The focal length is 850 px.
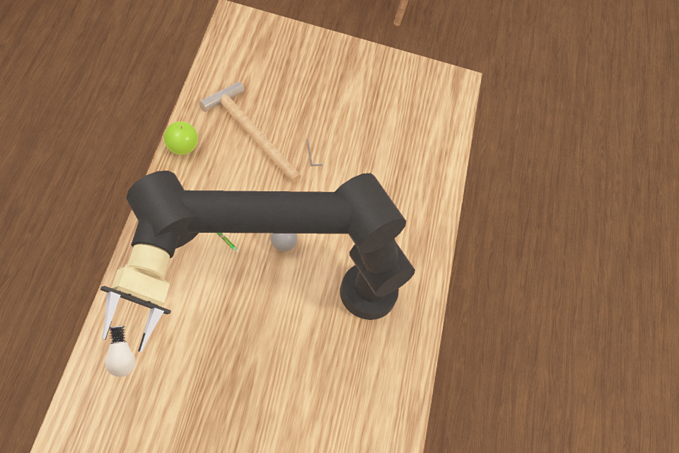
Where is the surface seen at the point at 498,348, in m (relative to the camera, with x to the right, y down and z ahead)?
(0.496, 0.381, 2.651)

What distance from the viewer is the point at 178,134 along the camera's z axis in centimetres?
182.2

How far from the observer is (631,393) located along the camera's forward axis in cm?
265.1

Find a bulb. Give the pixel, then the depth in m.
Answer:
[119,354], 1.288 m

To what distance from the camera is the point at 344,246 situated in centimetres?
182.7

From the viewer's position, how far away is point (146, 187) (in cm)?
136.4

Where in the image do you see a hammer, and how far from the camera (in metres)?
(249,126), 1.918 metres

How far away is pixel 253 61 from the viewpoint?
2.053 m

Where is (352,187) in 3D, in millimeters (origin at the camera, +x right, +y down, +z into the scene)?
(21, -64, 1384)

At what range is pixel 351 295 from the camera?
5.669 ft

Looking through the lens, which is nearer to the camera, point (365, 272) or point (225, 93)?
point (365, 272)

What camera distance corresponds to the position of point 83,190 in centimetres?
268.1

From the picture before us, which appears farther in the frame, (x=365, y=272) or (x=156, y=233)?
(x=365, y=272)

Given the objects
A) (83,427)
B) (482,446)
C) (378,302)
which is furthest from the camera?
(482,446)

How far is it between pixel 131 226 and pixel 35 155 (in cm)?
112.3

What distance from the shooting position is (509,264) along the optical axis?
111.11 inches

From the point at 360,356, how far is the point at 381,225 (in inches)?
17.14

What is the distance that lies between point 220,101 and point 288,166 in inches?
9.24

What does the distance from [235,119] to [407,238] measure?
0.478 metres
